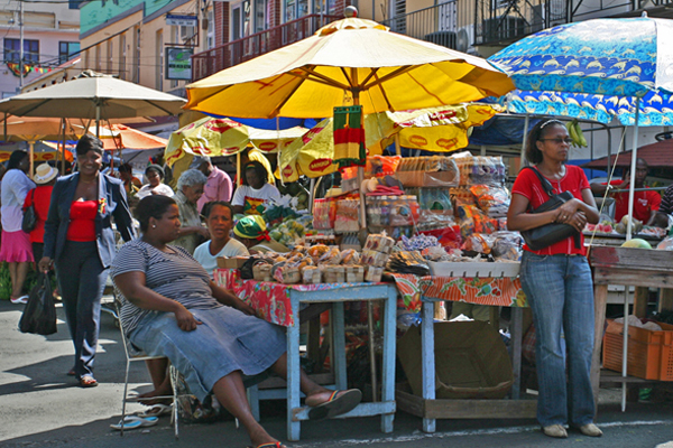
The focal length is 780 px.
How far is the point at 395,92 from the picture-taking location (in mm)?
6902

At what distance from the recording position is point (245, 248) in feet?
19.3

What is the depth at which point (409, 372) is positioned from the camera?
512 cm

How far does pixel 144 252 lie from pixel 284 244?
2361mm

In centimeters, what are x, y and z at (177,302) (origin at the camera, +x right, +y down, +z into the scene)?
(-93, 46, 457)

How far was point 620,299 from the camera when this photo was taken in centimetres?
666

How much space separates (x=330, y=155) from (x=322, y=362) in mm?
3752

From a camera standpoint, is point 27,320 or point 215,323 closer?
point 215,323

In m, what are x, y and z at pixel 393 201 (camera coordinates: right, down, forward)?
(0.42, -0.17, 5.74)

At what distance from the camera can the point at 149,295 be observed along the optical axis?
4.58 meters

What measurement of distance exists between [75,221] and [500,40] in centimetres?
1072

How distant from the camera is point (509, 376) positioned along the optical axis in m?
5.16

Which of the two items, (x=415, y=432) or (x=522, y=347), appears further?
(x=522, y=347)

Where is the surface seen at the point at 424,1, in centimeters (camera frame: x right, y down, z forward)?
(201, -509, 1789)

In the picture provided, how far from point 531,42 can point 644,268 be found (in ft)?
6.03

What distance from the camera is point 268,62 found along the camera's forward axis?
5.29 m

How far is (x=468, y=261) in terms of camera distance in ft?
16.2

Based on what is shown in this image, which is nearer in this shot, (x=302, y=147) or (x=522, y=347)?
(x=522, y=347)

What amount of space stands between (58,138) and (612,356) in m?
10.1

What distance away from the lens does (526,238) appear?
15.6ft

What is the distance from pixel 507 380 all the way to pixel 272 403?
159 centimetres

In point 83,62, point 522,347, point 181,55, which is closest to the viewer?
point 522,347

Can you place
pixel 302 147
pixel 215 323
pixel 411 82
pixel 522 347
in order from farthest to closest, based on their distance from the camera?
pixel 302 147, pixel 411 82, pixel 522 347, pixel 215 323
